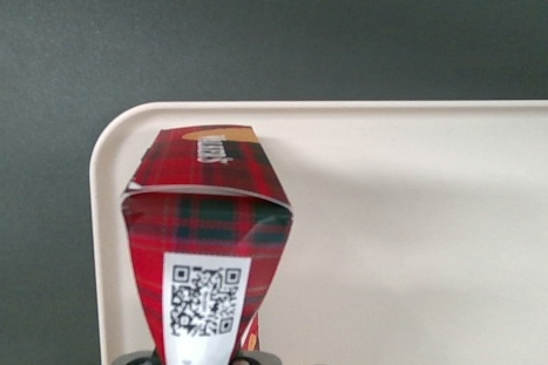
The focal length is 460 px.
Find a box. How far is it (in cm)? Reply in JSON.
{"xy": [208, 247], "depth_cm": 11.1}
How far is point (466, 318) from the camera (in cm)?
25.6
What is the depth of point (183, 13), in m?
0.220
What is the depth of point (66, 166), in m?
0.225
